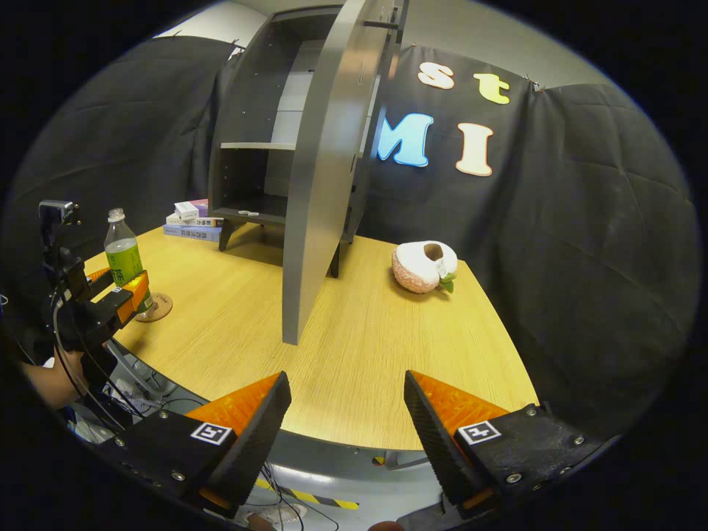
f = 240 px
From the camera's point of view, is the surface at (461, 370) or the surface at (158, 235) farther away?
the surface at (158, 235)
need distance the surface at (296, 102) to the surface at (251, 439)
Report lengths in millimeters.
798 mm
I want to know how far the surface at (296, 102) is from the camera. Report lengths in millimeters.
524 mm
